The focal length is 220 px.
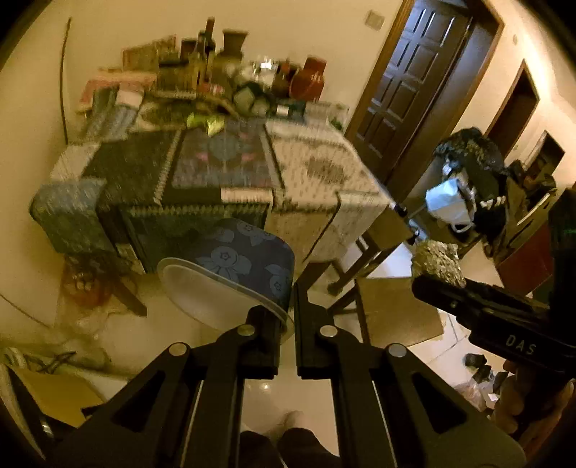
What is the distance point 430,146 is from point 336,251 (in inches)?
57.17

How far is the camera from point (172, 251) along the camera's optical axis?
388 mm

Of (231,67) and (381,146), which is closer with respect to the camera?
(231,67)

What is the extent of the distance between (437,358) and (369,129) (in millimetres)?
1941

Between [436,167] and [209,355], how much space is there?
71.85 inches

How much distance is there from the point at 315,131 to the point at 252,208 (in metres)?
0.36

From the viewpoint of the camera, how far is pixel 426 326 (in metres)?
0.58

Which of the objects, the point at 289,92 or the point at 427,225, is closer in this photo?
the point at 289,92

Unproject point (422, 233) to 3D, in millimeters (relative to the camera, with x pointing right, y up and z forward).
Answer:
(1044, -10, 1498)

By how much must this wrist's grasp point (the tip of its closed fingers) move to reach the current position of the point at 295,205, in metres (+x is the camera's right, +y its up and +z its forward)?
(0.011, 0.080, 0.237)

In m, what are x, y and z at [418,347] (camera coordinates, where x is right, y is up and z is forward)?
(0.740, -0.653, 0.974)

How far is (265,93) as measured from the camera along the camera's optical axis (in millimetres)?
464

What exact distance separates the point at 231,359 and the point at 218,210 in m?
0.29

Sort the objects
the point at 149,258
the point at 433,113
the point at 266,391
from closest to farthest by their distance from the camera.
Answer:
the point at 149,258
the point at 266,391
the point at 433,113

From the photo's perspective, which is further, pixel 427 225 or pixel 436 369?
pixel 427 225

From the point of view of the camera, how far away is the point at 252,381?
2.398 ft

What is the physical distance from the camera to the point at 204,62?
51.4 centimetres

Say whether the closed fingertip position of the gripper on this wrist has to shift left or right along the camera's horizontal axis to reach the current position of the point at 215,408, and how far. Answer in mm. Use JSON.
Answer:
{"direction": "left", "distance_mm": 20}

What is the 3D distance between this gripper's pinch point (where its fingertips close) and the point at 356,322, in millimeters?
1031

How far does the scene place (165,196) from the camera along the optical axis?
0.30 metres

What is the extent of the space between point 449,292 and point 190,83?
787 mm

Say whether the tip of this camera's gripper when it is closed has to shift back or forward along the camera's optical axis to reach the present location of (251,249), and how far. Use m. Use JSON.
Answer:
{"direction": "back", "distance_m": 0.023}

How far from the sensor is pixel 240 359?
69 millimetres

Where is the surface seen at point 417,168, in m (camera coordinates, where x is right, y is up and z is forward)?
(1.042, 0.515, 1.522)

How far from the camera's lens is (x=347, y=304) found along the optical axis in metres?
0.73

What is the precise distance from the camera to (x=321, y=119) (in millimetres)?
645

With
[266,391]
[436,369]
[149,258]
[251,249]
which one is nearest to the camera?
[251,249]
